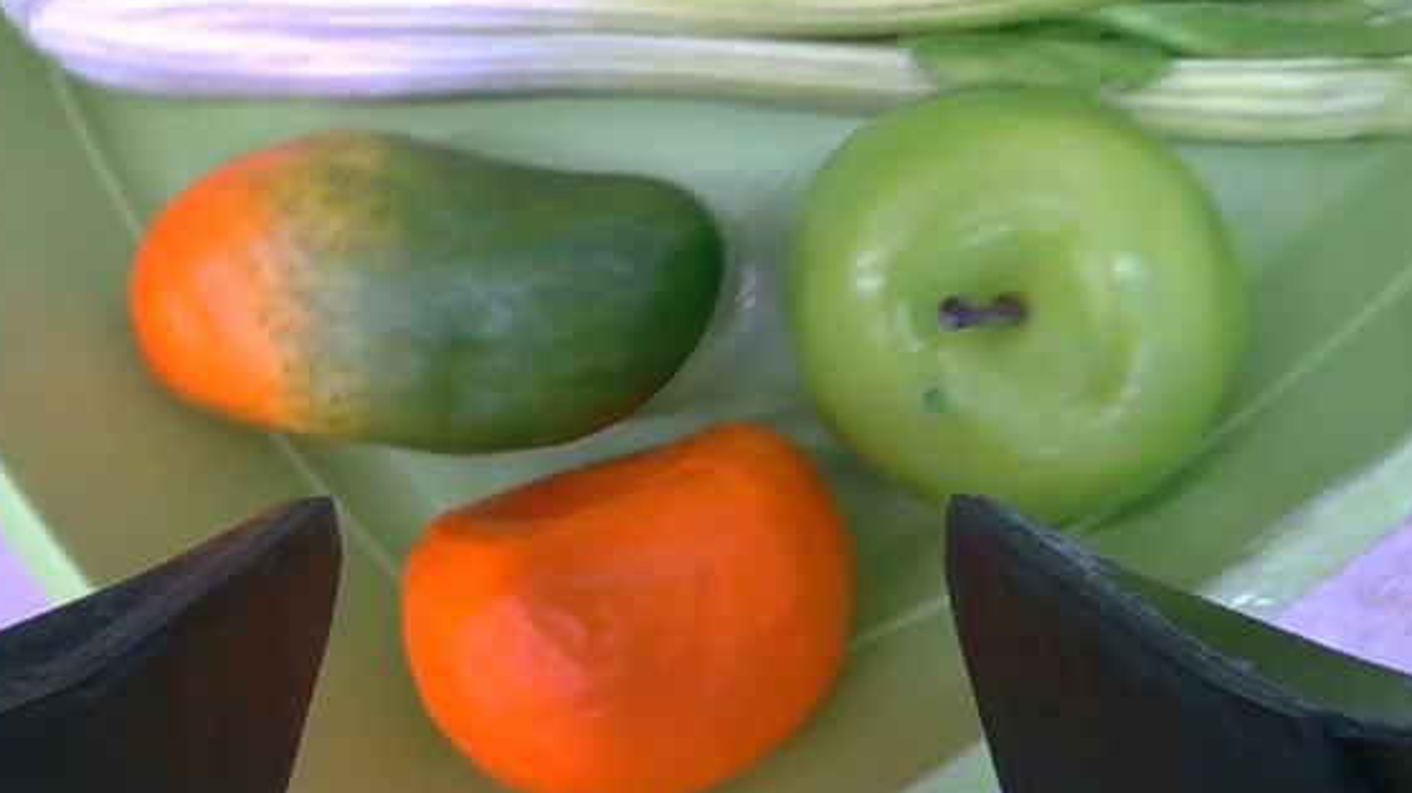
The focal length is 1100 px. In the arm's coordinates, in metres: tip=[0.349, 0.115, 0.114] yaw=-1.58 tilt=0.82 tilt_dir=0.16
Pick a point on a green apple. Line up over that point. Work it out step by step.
Green apple: pixel (1010, 279)
Where the gripper would land: (684, 469)
Gap right in the picture ~ 0.056 m
Gap up in the picture ~ 0.032 m
Picture right, in the arm's axes = (cos(yaw), sin(yaw)) = (cos(-1.58), sin(-1.58)) = (-0.009, -1.000)
Picture up, in the arm's axes = (-sin(yaw), cos(yaw)) = (1.000, -0.009)
Move = gap right * picture right + gap up * picture up = 0.056 * (-0.009, -1.000) + 0.032 * (1.000, -0.009) = (0.031, -0.056) m
New position = tip + move = (0.349, 0.115) + (0.031, -0.056) = (0.380, 0.059) m
Length of the move = sqrt(0.031**2 + (-0.056)**2) = 0.064 m
Already lined up (within 0.02 m)? 0.064 >= 0.02, so no
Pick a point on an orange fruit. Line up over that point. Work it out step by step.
Orange fruit: pixel (629, 591)
Where the gripper would land: (684, 469)
Gap right in the picture ~ -0.008 m
Gap up in the picture ~ -0.020 m
Picture right, in the arm's axes = (cos(yaw), sin(yaw)) = (cos(-1.58), sin(-1.58)) = (-0.009, -1.000)
Picture up, in the arm's axes = (-sin(yaw), cos(yaw)) = (1.000, -0.009)
Move = gap right * picture right + gap up * picture up = -0.008 * (-0.009, -1.000) + (-0.020) * (1.000, -0.009) = (-0.020, 0.008) m
New position = tip + move = (0.349, 0.115) + (-0.020, 0.008) = (0.329, 0.123) m
Length of the move = sqrt((-0.020)**2 + 0.008**2) = 0.022 m
Already lined up (within 0.02 m)? 0.022 >= 0.02, so no
